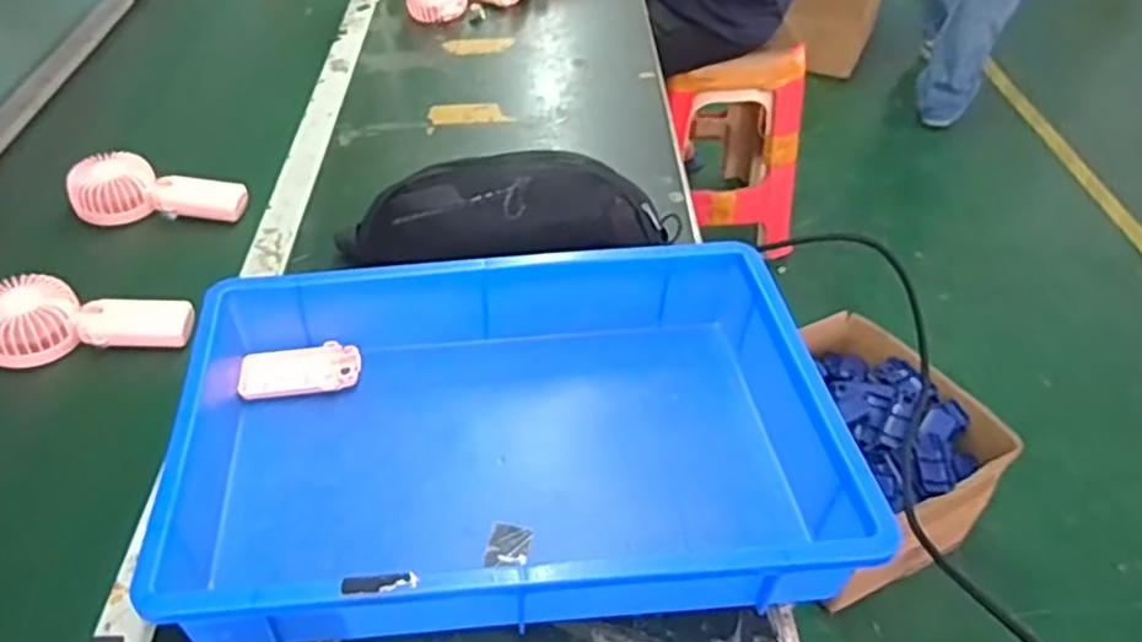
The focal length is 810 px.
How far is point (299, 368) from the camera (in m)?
0.648
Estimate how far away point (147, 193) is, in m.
0.820
